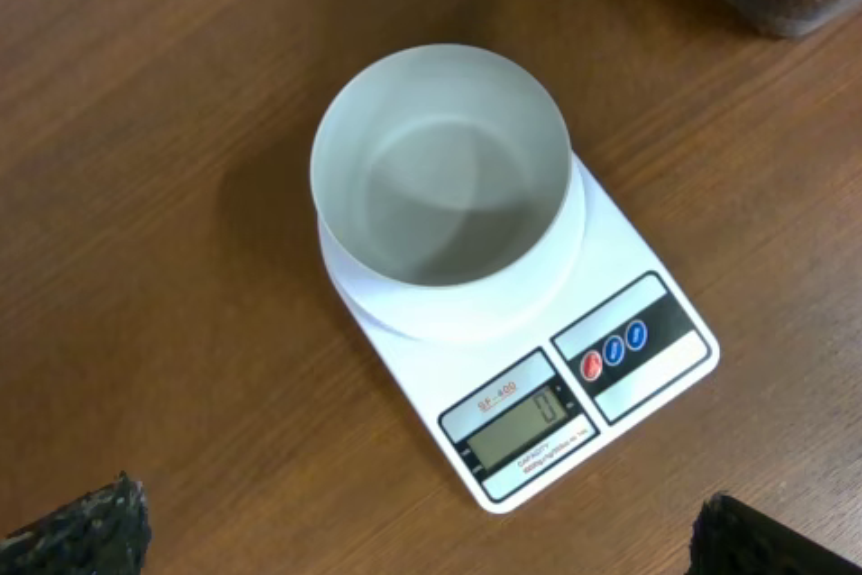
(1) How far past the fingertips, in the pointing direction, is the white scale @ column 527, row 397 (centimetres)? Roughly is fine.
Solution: 19 cm
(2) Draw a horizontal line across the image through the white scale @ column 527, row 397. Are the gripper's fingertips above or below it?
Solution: below
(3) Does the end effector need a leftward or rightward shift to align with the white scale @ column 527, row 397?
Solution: right
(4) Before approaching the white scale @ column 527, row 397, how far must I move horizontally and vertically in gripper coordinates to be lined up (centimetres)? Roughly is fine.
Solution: right 5 cm, down 10 cm
